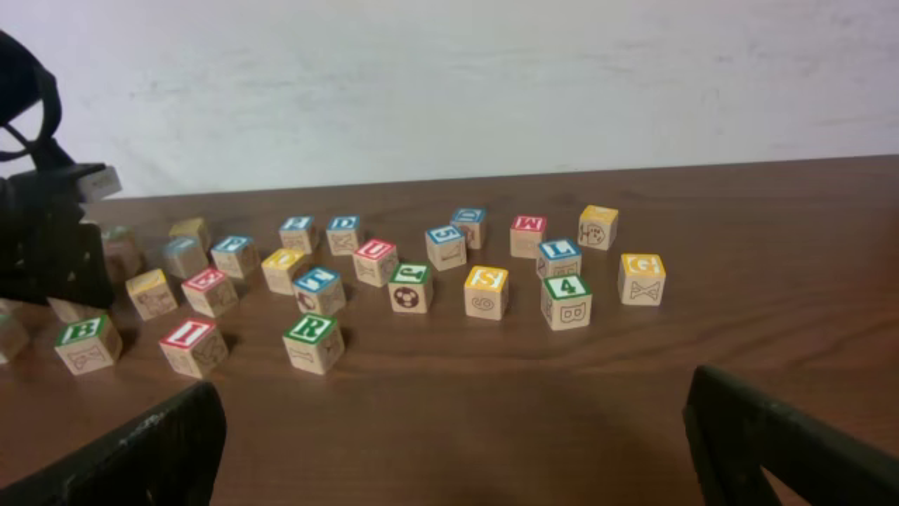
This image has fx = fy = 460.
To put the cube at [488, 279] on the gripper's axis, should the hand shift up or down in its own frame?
down
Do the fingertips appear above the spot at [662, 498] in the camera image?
yes
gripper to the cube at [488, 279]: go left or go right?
right
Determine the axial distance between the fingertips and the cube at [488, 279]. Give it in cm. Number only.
25
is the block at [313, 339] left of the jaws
yes
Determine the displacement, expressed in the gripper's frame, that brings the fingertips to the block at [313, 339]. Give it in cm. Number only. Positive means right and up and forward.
(-9, -12, 19)
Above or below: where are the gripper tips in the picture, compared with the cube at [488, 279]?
below
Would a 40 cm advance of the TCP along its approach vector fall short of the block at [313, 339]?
no
